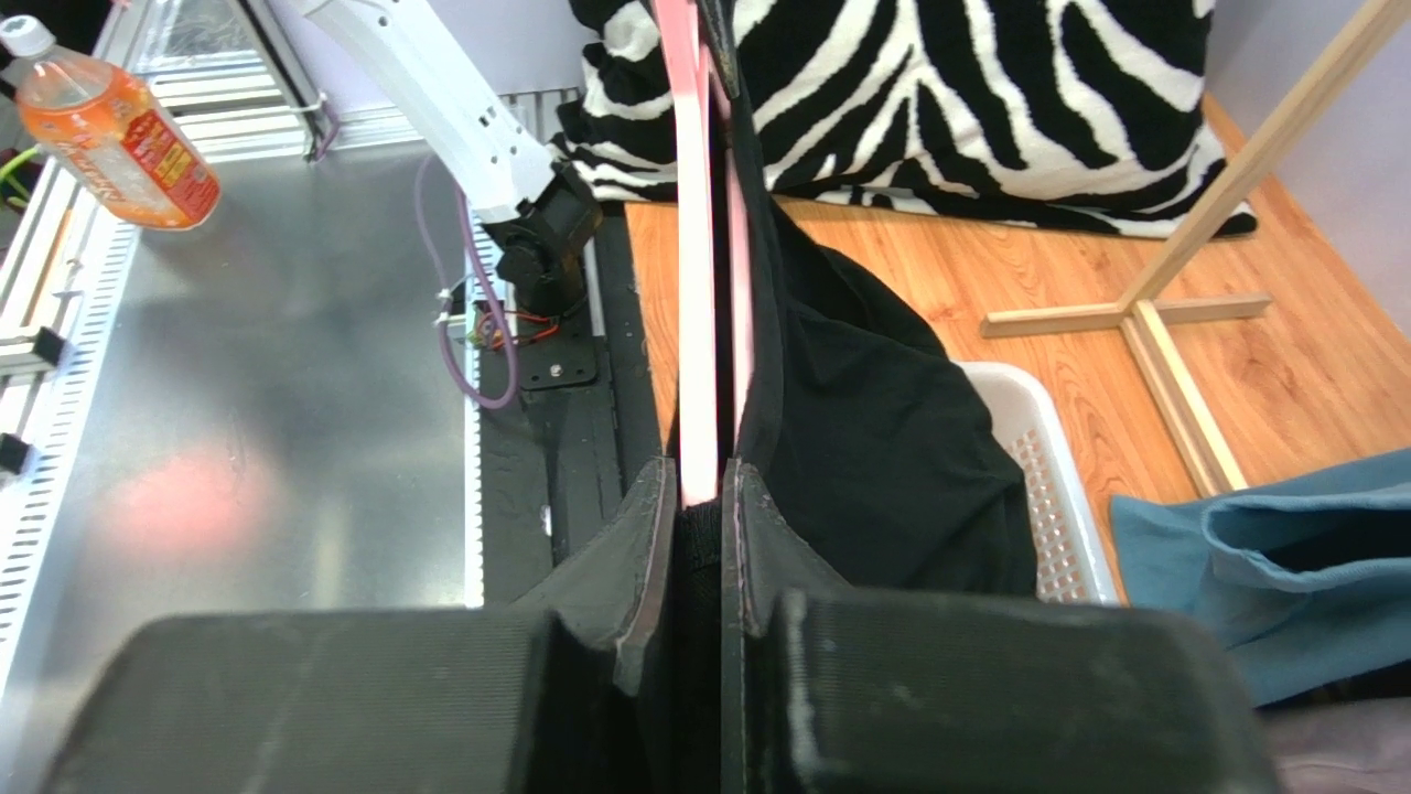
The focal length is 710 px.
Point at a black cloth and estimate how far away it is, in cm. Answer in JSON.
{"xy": [878, 430], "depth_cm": 47.5}
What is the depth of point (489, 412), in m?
0.63
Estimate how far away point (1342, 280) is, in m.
0.70
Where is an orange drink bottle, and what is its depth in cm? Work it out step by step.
Pixel: (109, 119)
Edge pixels: (64, 163), (143, 81)
Size in the image = √((143 − 64)² + (163 − 81)²) = 114 px
True size ≈ 10.2 cm
Depth = focal length × true size ÷ size in the image = 710 × 10.2 ÷ 114 = 63.5 cm
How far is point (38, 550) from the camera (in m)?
0.57
